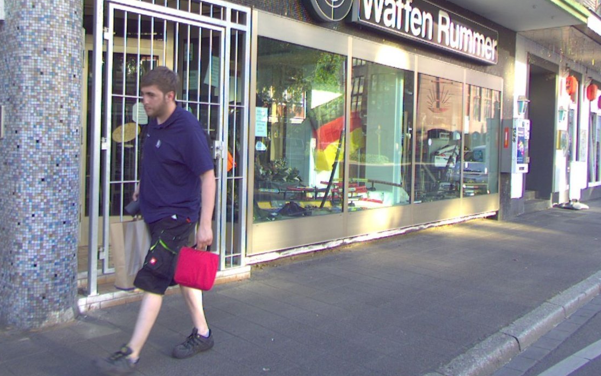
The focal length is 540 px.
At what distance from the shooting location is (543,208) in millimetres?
13132

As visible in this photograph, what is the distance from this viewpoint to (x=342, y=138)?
688 cm

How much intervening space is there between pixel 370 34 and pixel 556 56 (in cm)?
832

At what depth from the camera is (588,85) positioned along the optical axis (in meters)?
16.1

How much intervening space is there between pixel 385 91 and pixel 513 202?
4.70 m

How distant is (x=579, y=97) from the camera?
15582 mm

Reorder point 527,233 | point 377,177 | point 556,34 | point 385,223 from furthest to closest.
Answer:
1. point 556,34
2. point 527,233
3. point 377,177
4. point 385,223

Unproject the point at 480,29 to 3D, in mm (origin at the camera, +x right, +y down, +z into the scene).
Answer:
(2980, -2578, 9421)

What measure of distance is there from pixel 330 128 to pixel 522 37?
19.6 feet

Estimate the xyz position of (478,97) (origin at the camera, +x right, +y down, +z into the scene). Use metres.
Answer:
(3.55, -1.77, 11.43)

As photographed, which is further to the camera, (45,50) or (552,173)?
(552,173)

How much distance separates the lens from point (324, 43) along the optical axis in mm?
6433

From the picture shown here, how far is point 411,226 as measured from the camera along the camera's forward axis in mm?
8424

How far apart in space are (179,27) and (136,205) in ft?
9.39

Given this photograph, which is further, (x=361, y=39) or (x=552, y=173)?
(x=552, y=173)

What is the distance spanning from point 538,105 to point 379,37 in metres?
8.46

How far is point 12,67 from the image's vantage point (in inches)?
147

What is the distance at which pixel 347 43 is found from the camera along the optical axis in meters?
6.75

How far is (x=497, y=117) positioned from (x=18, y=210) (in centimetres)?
949

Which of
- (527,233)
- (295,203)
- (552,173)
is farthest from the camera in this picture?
(552,173)

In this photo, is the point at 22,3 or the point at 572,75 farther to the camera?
the point at 572,75

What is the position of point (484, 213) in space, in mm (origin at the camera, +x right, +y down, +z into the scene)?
(3436, 443, 10933)

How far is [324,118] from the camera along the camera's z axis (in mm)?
8001
